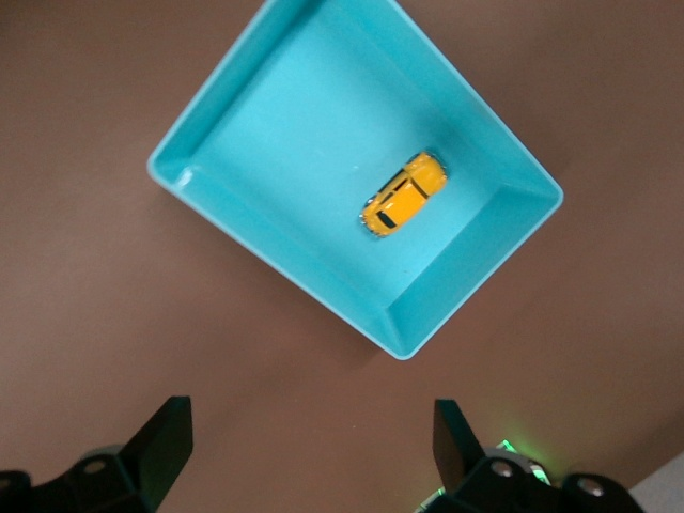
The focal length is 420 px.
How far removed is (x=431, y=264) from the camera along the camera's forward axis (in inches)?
20.69

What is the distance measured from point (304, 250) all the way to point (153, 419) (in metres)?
0.376

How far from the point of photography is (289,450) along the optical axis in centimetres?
59.1

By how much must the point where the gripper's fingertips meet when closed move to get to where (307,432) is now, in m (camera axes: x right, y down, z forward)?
(-0.042, 0.187, 0.421)

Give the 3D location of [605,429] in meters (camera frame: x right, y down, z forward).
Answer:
(0.419, 0.275, 0.658)

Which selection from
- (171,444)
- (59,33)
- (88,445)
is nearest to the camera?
(171,444)

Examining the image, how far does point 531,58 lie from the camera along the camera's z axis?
46.5cm

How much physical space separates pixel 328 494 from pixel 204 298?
1.193 feet

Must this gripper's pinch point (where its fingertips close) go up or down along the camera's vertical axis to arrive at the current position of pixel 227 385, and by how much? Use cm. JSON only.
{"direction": "down", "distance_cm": 10.8}

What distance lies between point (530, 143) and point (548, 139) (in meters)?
0.023

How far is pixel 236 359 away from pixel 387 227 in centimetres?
25.9

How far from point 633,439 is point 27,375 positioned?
2.936ft

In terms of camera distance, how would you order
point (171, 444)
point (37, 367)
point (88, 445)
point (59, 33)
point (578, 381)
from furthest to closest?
point (578, 381)
point (88, 445)
point (37, 367)
point (59, 33)
point (171, 444)

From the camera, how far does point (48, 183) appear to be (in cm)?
44.2

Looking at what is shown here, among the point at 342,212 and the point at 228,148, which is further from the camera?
the point at 342,212

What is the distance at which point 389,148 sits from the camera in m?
0.478

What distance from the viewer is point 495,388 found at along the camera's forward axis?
60.4 centimetres

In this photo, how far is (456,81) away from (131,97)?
32.9 cm

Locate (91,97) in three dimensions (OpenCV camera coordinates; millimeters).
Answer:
(-261, -165, 422)

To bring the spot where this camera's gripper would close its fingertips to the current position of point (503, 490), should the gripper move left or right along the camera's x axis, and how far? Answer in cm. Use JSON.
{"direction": "right", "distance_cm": 4.8}

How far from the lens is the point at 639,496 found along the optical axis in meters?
0.703

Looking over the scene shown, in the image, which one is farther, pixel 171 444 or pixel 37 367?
pixel 37 367

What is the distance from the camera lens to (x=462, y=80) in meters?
0.378

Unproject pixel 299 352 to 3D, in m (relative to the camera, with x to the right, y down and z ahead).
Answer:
(-0.059, 0.123, 0.544)

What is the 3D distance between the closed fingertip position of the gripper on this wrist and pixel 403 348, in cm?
31.7

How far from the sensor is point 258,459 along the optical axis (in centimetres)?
58.8
